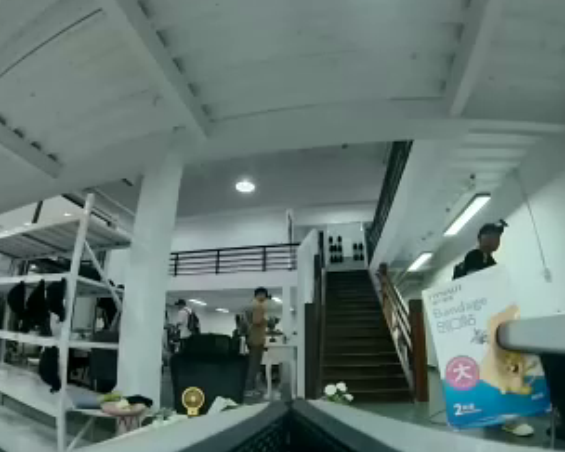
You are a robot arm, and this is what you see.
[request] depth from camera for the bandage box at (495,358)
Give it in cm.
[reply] approximately 18.4 cm
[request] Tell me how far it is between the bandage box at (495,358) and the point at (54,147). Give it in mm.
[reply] approximately 3619 mm
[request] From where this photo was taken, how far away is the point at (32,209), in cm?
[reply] approximately 513.3 cm
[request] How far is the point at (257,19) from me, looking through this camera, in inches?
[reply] approximately 63.2 in
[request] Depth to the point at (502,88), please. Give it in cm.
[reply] approximately 188.8 cm
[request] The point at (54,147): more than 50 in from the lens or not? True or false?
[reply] true
